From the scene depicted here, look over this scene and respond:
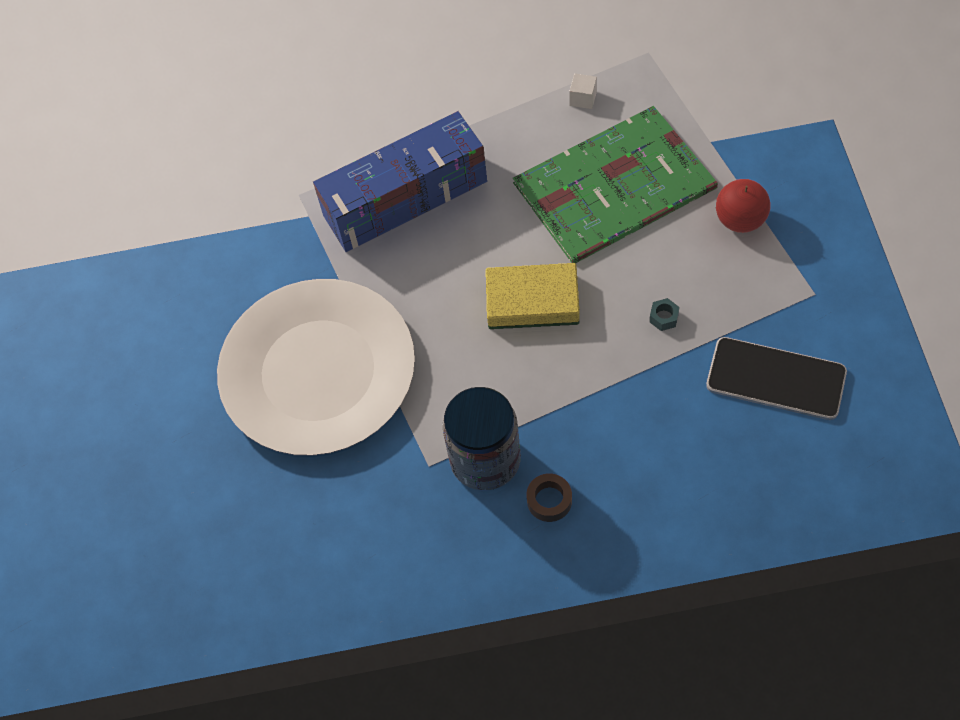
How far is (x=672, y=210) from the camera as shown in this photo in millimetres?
1648

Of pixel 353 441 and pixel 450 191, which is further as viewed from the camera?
pixel 450 191

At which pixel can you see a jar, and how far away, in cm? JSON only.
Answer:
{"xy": [482, 438], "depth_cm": 139.9}

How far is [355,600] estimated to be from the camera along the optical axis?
1.443m

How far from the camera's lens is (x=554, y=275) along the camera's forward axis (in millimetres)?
1585

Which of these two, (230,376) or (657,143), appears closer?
(230,376)

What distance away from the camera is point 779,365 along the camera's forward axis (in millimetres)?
1533

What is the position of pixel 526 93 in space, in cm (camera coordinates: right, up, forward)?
(10.3, 59.3, 293.6)

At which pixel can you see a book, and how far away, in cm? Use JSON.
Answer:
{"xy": [614, 184], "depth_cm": 166.3}

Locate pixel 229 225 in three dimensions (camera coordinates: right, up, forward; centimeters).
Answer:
(-53.6, 28.8, 282.2)

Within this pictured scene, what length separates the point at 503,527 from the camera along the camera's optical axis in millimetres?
1471

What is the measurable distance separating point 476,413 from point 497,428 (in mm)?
29

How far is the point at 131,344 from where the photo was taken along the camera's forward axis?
1615 mm

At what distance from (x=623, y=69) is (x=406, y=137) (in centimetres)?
32.9

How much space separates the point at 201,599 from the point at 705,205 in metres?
0.772

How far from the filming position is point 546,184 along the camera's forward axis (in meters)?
1.670

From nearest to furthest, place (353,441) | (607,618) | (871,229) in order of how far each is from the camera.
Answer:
(607,618) < (353,441) < (871,229)

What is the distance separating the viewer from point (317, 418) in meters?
1.544

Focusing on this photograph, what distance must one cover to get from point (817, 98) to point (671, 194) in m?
1.370
